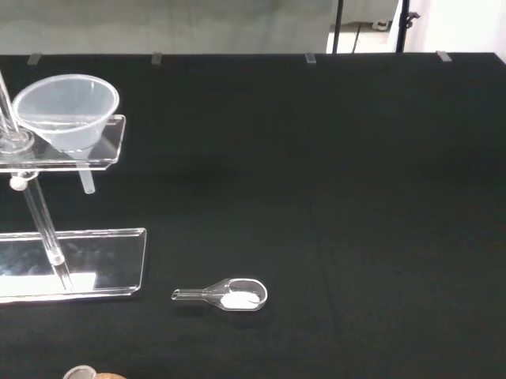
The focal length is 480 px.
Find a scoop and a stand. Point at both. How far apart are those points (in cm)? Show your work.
Scoop: at (224, 295), depth ≈ 54.1 cm
Stand: at (72, 260), depth ≈ 57.9 cm
Gap in the image plane ≈ 18.7 cm
Depth gap = 57.9 - 54.1 = 3.8 cm
Distance = √(gap in the image plane² + depth gap²) = √(18.7² + 3.8²) = 19.1 cm
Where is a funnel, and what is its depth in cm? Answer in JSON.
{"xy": [67, 109], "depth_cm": 46.7}
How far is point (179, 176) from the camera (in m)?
0.700
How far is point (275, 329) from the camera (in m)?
0.522
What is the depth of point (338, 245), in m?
0.614
